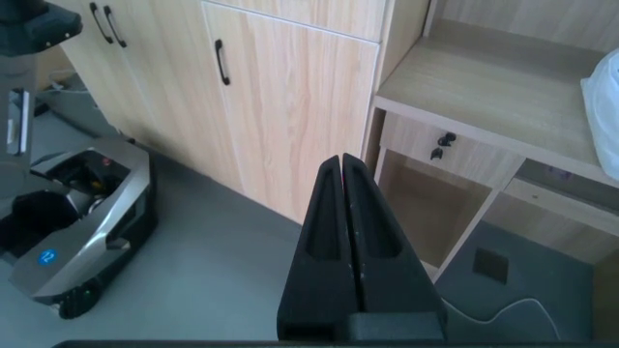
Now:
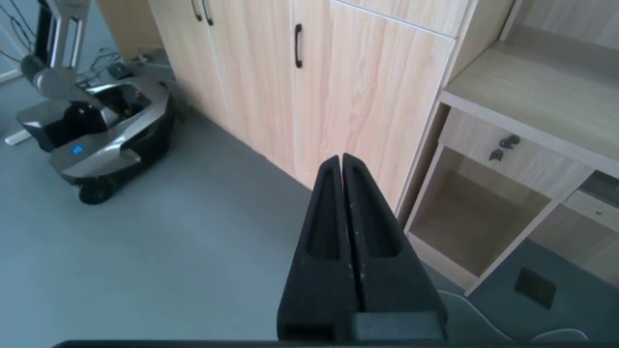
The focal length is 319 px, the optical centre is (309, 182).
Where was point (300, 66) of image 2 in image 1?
[228, 83]
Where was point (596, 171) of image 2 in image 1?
[527, 159]
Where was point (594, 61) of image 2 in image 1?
[510, 49]
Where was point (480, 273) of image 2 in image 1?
[440, 263]
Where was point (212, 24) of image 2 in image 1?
[125, 46]
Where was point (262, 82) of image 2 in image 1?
[192, 103]
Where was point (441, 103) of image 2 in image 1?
[376, 108]
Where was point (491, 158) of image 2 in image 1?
[432, 156]
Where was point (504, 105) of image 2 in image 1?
[436, 104]
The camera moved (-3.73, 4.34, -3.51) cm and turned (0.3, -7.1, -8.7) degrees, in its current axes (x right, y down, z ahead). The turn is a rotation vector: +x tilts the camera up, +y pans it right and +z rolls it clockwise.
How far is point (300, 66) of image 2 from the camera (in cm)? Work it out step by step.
Match in image 1: (228, 83)
Lens distortion: small
Without the rotation = (228, 83) rotated by (-0.3, 7.1, 8.7) degrees = (284, 79)
Parallax in x = 284 − 300 = -16 px
Pixels from centre = 284 − 309 = -25 px
Depth = (focal length × move right − pixels from centre × move ahead) ÷ parallax = (319 × (-3.73) − (-25) × (-3.51)) ÷ (-16) = (-1189.87 − 87.75) ÷ (-16) = -1277.62 ÷ (-16) = 79.9 cm
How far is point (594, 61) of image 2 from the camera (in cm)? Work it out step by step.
Match in image 1: (510, 49)
Lens distortion: small
Without the rotation = (510, 49) rotated by (-0.3, 7.1, 8.7) degrees = (590, 76)
Parallax in y = 76 − 61 = 15 px
Pixels from centre = 76 − 182 = -106 px
Depth = (focal length × move down − pixels from centre × move ahead) ÷ parallax = (319 × 4.34 − (-106) × (-3.51)) ÷ 15 = (1384.46 − 372.06) ÷ 15 = 1012.4 ÷ 15 = 67.5 cm
